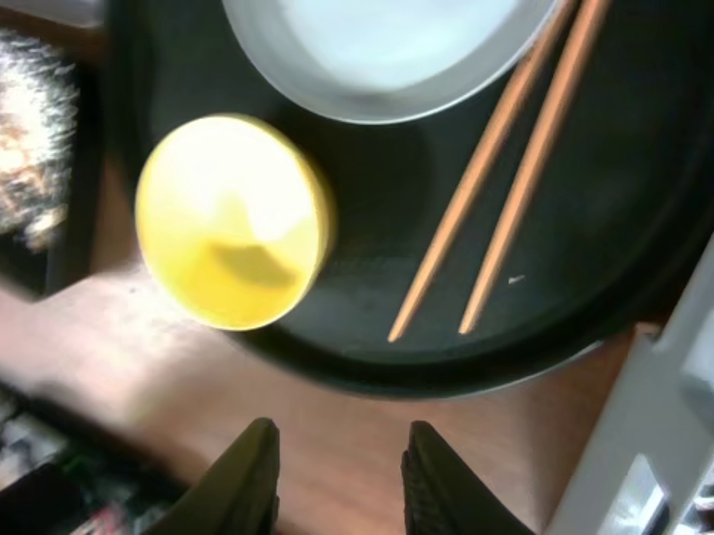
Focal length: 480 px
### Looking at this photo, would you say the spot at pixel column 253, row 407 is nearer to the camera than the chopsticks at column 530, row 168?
no

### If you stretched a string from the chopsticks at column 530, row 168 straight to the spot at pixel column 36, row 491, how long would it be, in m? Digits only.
0.424

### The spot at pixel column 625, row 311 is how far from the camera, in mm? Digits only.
242

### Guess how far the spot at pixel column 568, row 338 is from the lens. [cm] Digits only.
25.6

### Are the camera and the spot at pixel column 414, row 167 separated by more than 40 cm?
no

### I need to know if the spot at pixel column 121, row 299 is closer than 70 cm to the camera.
yes

